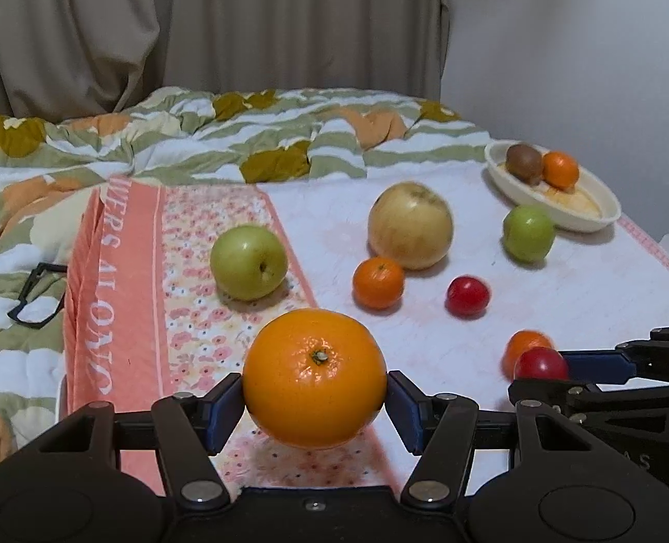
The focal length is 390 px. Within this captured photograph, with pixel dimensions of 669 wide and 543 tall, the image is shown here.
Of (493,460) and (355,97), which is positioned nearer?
(493,460)

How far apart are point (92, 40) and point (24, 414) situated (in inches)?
43.96

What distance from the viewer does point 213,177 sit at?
0.739 meters

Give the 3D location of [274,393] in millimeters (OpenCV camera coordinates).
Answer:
(-20, 41, 125)

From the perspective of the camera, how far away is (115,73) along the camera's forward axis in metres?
1.011

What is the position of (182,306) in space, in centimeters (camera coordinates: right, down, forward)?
(-10.9, 2.4, 26.2)

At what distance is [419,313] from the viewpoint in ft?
0.909

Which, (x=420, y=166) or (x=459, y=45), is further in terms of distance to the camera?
(x=459, y=45)

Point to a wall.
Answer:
(600,37)

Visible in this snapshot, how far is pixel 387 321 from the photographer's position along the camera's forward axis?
26.9 cm

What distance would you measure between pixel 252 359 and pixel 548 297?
0.905 feet

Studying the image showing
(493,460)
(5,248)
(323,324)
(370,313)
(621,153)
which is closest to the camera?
(323,324)

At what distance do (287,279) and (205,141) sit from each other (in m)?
0.748

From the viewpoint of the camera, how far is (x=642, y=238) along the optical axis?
1.318ft

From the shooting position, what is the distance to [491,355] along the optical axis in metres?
0.252

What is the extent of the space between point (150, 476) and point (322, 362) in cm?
12.4

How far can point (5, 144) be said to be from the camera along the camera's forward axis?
65.3 cm

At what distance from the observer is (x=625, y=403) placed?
108 millimetres
